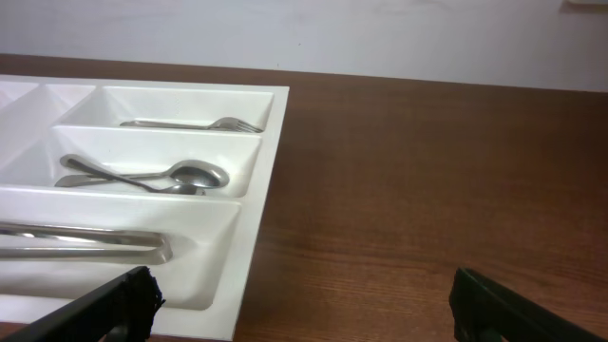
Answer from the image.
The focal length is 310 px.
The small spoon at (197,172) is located 29.4 centimetres from the end effector's fingertips.
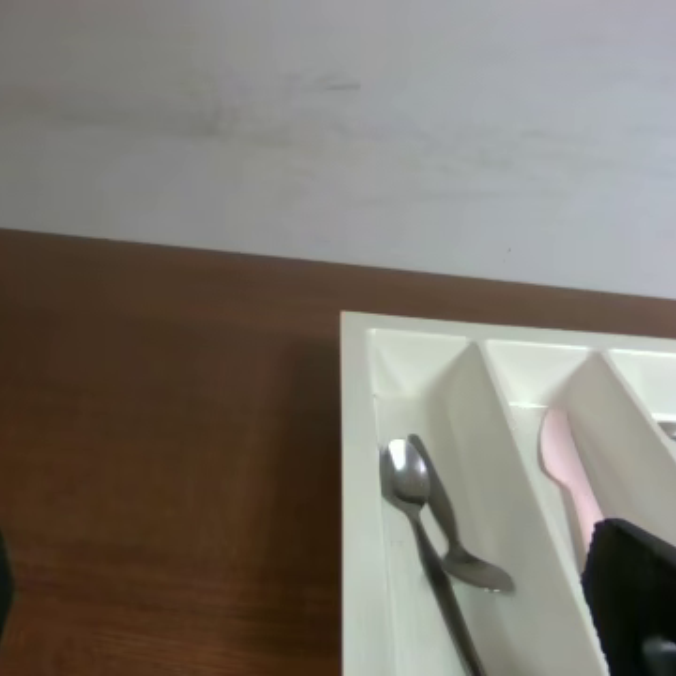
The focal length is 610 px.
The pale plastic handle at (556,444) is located 33.0 centimetres from the end effector's fingertips.
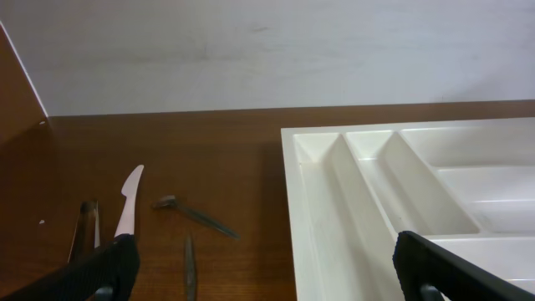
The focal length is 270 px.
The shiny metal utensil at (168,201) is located 29.9 centimetres from the end effector's fingertips.
